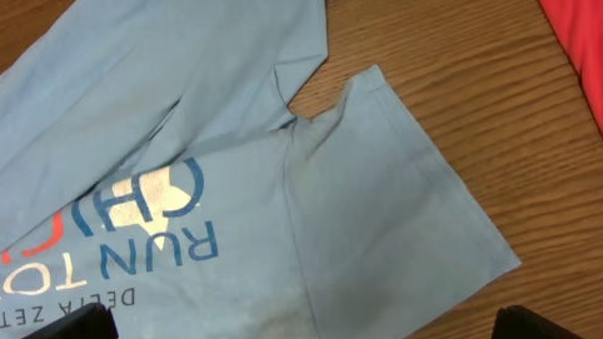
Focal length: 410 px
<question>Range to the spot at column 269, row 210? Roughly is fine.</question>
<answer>Roughly 13 inches.</answer>
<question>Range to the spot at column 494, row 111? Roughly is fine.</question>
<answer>Roughly 13 inches.</answer>
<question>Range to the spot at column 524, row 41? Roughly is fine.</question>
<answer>Roughly 13 inches.</answer>
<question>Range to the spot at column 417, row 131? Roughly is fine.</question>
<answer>Roughly 13 inches.</answer>
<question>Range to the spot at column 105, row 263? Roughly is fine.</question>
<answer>Roughly 14 inches.</answer>
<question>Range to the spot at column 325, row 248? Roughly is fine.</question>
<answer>Roughly 13 inches.</answer>
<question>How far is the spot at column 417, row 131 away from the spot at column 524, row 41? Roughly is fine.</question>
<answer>4 inches</answer>
